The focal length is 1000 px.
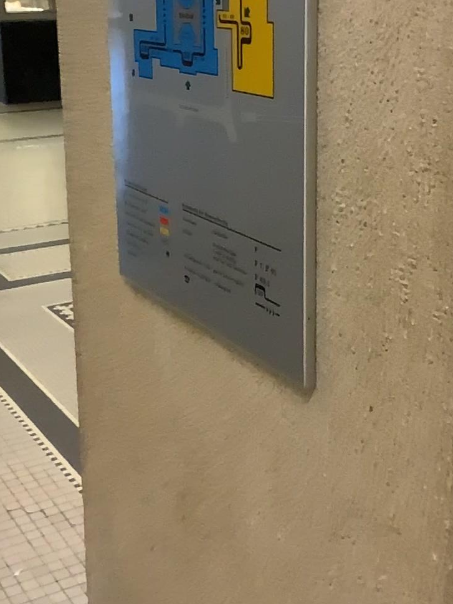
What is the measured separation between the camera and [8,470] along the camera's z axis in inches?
128

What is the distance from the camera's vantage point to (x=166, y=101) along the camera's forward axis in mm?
1085

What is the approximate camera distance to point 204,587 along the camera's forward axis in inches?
50.0

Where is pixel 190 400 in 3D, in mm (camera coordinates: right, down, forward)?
(-43, 116, 1200)

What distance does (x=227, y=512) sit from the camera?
1173 mm

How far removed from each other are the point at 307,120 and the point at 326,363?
23 centimetres

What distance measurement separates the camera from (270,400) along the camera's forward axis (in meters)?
1.04

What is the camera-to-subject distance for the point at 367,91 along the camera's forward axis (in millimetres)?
801

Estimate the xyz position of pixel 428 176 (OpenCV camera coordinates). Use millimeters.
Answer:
(155, -96, 756)

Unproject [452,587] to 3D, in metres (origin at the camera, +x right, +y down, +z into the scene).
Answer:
(0.18, 0.23, 0.84)

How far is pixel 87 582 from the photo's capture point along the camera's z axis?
169 centimetres

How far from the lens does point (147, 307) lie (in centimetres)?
125

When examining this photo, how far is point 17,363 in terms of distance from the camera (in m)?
4.06
